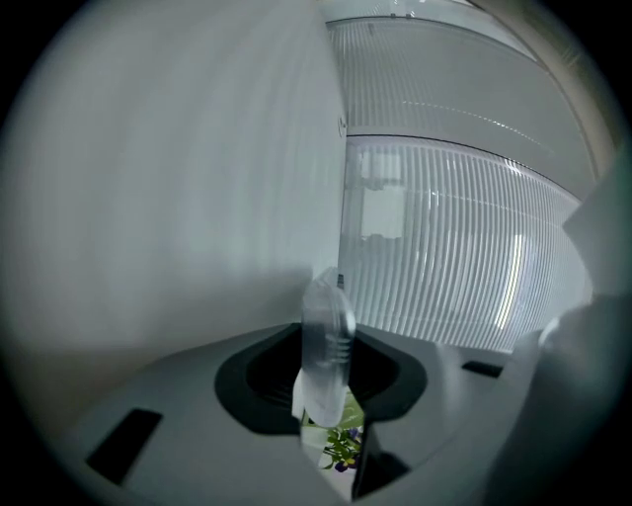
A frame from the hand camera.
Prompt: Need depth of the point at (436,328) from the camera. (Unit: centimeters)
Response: 33 centimeters

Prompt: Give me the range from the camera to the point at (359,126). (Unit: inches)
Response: 13 inches

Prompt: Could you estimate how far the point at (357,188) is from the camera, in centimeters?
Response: 37 centimeters

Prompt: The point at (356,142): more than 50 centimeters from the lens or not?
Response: no

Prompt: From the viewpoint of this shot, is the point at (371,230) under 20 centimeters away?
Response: no

